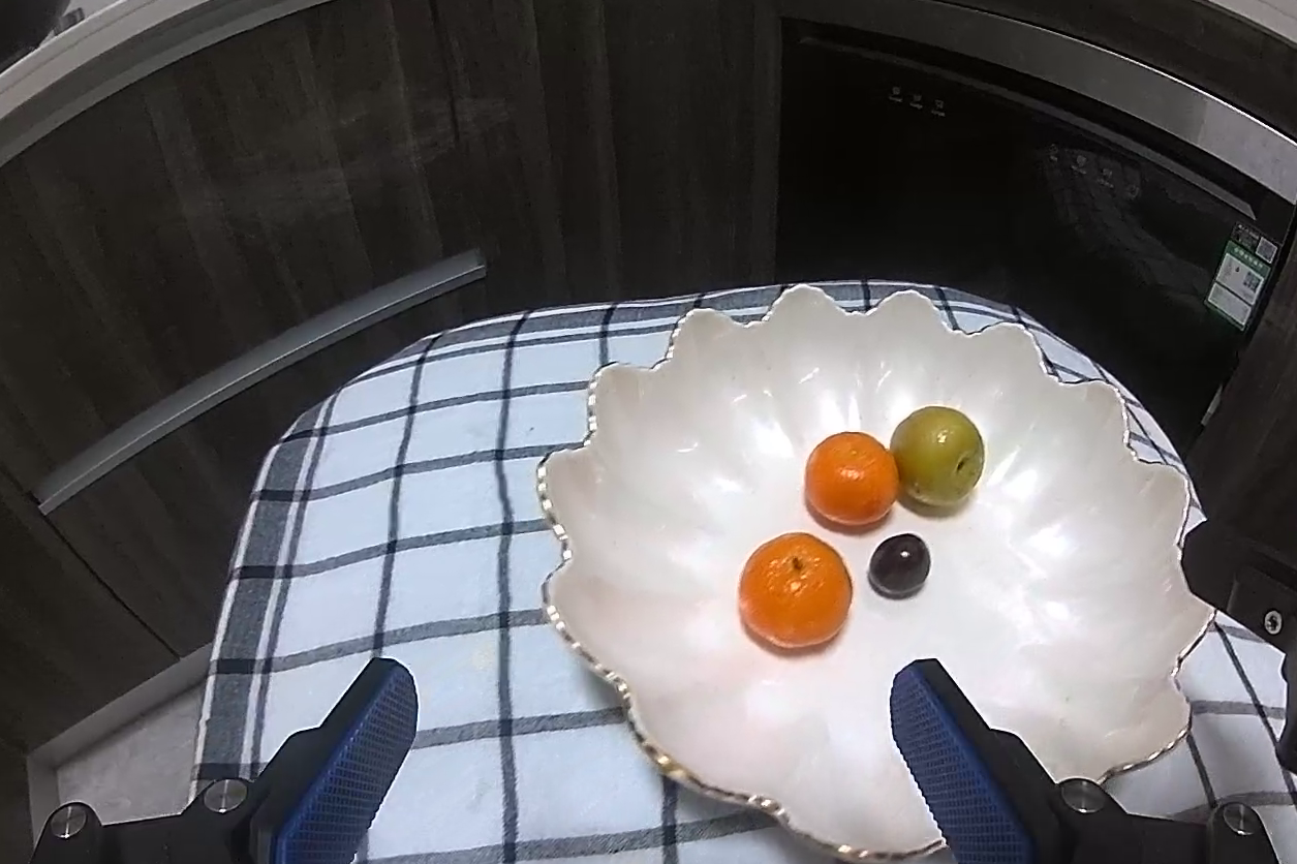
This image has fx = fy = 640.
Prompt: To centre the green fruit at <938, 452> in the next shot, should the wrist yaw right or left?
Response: Right

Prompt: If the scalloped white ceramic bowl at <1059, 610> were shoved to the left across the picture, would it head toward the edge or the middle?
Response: The middle

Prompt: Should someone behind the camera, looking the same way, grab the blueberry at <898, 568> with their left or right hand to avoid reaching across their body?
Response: Right

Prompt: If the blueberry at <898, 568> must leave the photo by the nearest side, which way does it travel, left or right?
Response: Right

